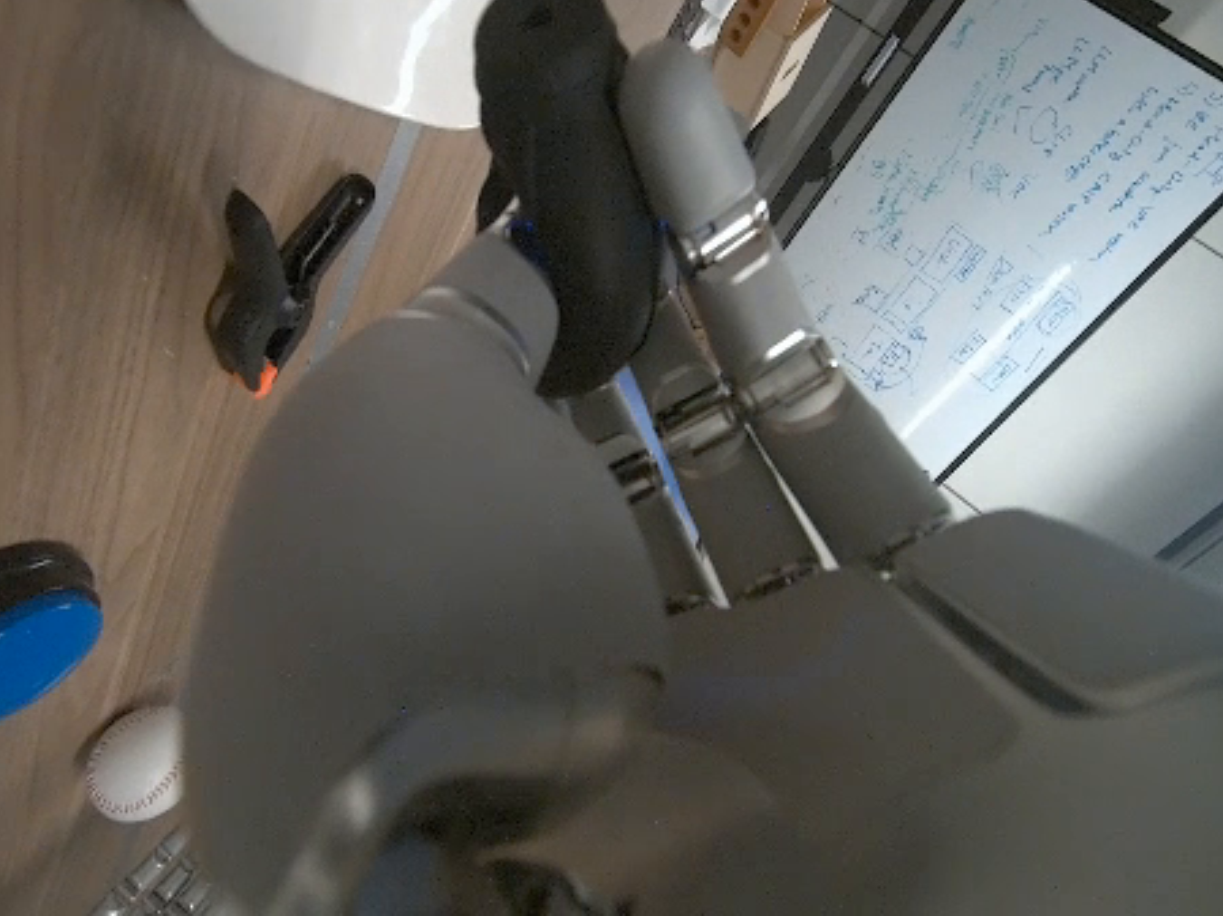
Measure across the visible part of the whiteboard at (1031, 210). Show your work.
Physical size ≈ 75.9 cm
Opposite edges: (905, 84), (1118, 297)
Size in pixels = sqrt((1118 - 905)^2 + (297 - 84)^2) = 301 px
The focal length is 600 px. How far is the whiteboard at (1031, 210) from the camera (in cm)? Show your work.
Distance = focal length * physical size / size in pixels = 600 * 75.9 / 301 = 151.3 cm
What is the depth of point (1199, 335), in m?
1.70
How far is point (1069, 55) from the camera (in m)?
1.49
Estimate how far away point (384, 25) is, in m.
0.25
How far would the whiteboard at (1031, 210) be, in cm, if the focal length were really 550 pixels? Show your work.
Distance = focal length * physical size / size in pixels = 550 * 75.9 / 301 = 138.7 cm
